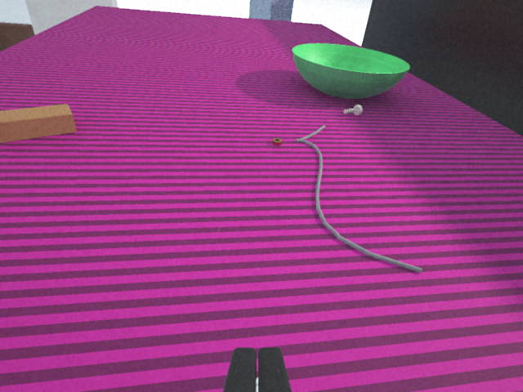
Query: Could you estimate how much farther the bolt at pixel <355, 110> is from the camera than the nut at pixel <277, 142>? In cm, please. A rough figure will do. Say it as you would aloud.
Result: Ten centimetres
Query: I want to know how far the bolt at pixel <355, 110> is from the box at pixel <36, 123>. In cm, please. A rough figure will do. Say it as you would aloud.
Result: Forty centimetres
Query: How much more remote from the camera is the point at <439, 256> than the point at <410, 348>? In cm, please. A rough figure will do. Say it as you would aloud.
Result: Six centimetres
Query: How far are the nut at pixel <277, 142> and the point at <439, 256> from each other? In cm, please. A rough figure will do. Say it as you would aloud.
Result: Twenty centimetres
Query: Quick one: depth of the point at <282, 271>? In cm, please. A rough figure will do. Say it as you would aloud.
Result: Twenty-two centimetres
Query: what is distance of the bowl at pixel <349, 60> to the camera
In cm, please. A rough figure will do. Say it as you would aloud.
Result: Sixty-two centimetres
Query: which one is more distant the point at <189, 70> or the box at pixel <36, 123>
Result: The point at <189, 70>
